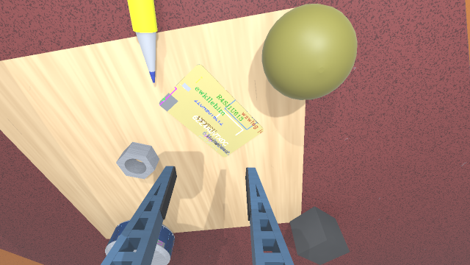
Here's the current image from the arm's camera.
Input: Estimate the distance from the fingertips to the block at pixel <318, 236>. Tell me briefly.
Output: 0.197 m from the fingertips.
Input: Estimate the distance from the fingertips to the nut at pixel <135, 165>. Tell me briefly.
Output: 0.138 m from the fingertips.
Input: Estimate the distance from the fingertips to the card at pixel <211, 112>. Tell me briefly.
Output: 0.083 m from the fingertips.
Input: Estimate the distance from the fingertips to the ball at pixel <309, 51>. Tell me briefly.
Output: 0.083 m from the fingertips.
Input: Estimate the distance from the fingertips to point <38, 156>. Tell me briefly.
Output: 0.221 m from the fingertips.
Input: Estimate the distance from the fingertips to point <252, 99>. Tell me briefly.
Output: 0.089 m from the fingertips.
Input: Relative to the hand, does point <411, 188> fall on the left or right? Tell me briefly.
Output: My answer: right.
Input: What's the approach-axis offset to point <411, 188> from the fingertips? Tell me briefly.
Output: About 0.080 m.
